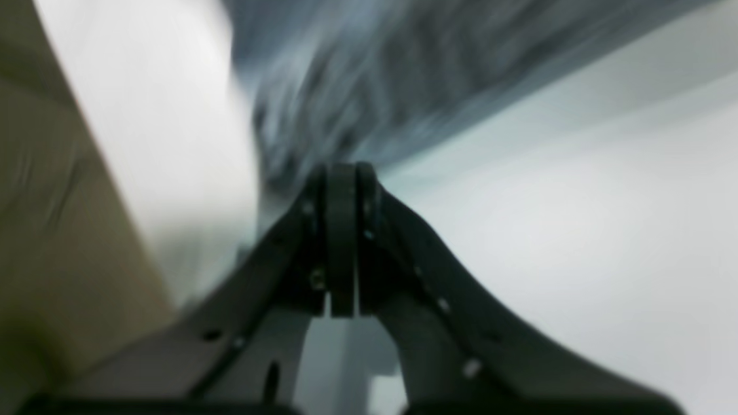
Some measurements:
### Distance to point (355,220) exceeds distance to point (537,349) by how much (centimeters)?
3.7

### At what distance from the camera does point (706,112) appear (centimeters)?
13.1

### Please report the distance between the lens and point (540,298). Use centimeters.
14.0

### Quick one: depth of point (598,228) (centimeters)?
13.7

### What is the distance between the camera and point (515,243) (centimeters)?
14.2

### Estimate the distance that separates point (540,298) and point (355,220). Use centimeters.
9.1

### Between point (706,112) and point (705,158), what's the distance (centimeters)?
1.7

